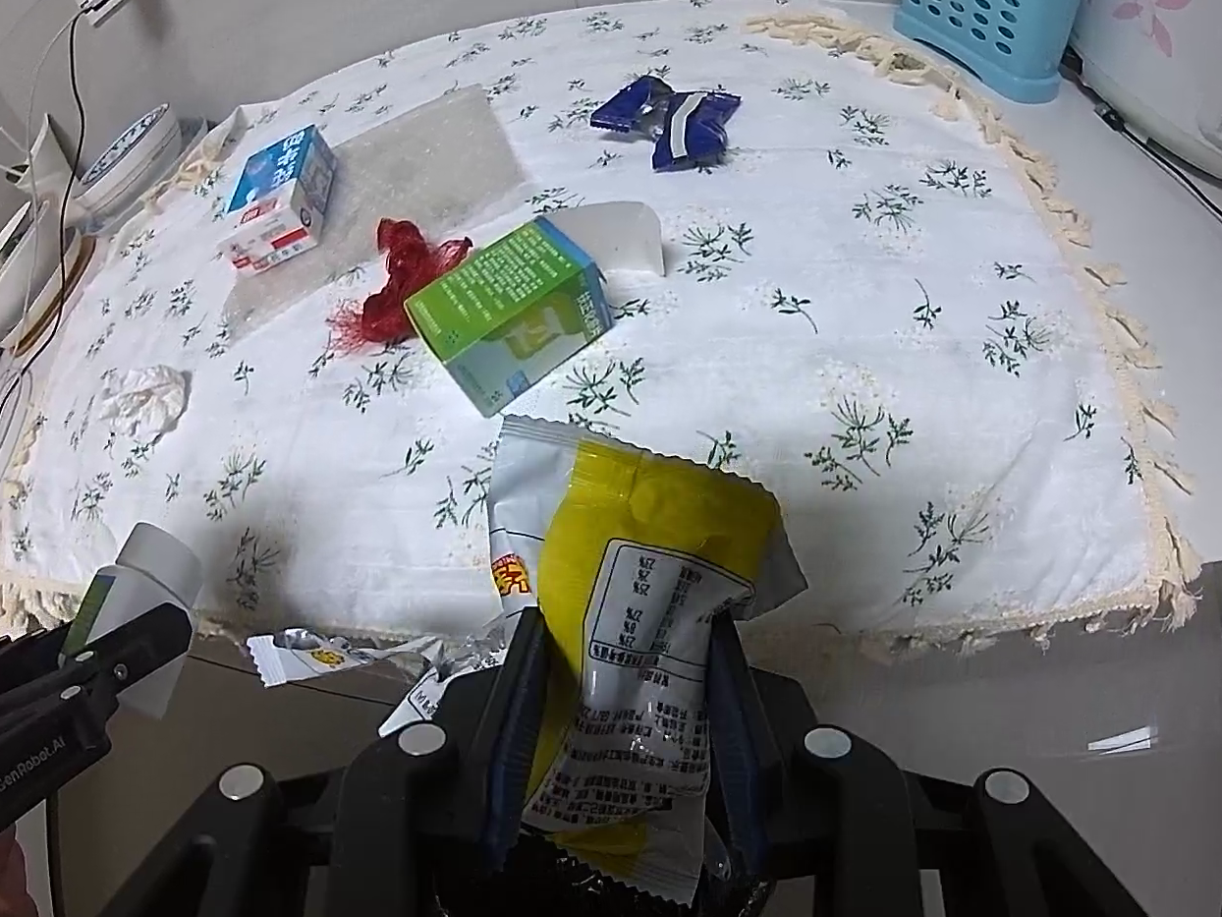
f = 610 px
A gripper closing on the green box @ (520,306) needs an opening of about 3 inches.
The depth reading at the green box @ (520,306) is 9 inches.
